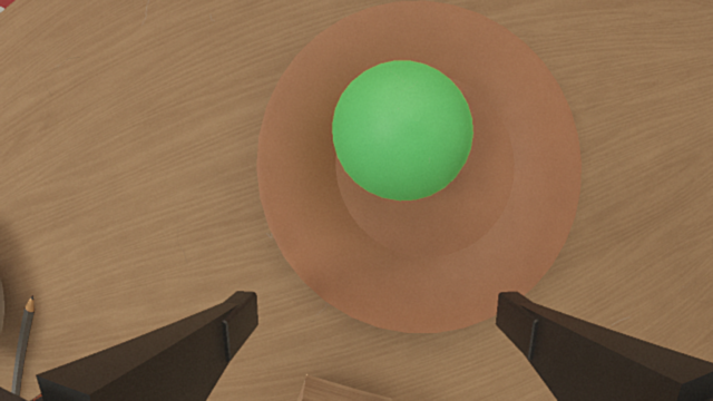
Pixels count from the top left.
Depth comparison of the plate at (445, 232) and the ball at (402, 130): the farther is the plate.
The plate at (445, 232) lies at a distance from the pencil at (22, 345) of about 29.0 cm.
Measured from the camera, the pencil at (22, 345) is 16.9 cm away.
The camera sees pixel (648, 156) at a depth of 18.8 cm.
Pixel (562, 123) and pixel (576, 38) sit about 6.7 cm from each other.
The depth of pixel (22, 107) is 17.1 cm.
